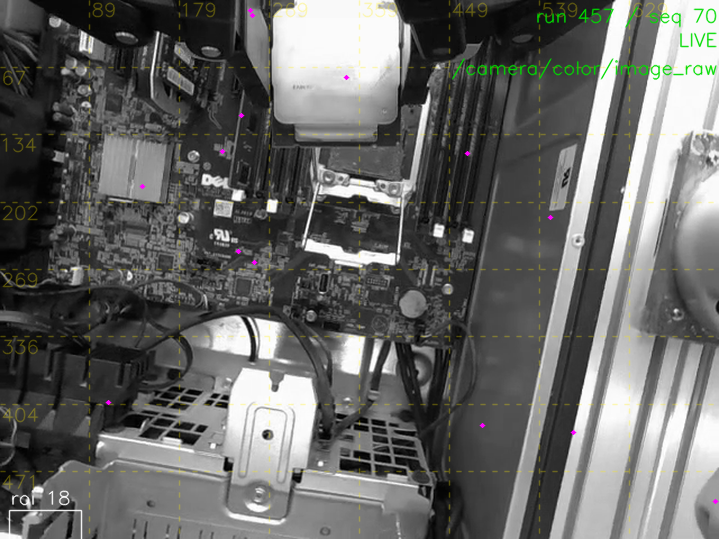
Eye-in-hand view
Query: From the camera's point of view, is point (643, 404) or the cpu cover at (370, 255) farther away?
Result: point (643, 404)
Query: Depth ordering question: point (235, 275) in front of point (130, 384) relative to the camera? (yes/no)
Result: no
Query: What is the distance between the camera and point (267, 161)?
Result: approximately 30.9 centimetres
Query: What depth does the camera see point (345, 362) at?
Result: approximately 34.3 centimetres
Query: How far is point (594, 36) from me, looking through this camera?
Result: approximately 20.0 centimetres
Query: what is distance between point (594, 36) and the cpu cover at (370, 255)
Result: approximately 16.1 centimetres
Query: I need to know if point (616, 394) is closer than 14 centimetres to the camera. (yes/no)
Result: no
